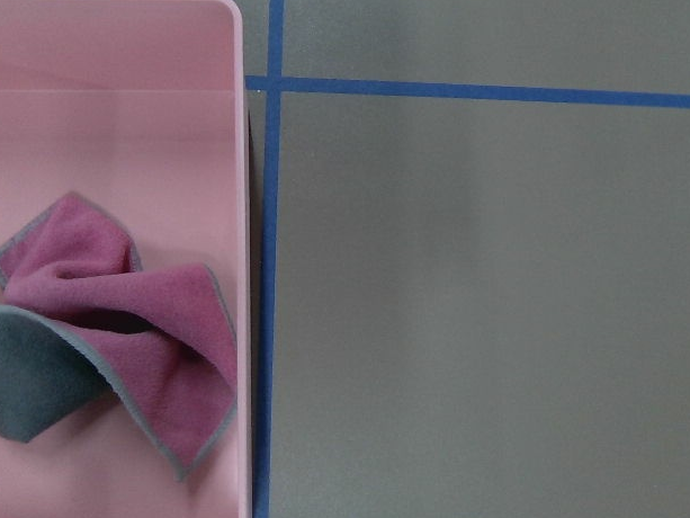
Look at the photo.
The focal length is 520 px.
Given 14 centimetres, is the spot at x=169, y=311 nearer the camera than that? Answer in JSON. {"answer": false}
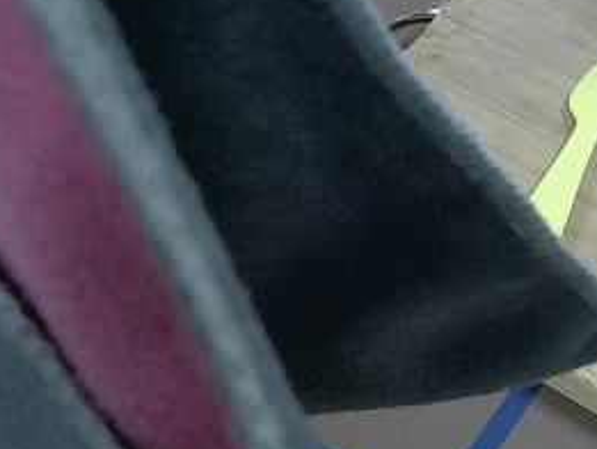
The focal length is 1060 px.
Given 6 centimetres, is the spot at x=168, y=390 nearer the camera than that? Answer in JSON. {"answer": false}
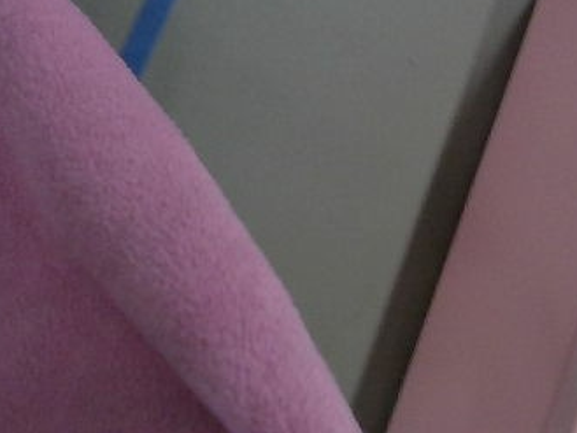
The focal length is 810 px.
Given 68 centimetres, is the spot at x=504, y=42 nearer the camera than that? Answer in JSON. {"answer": true}
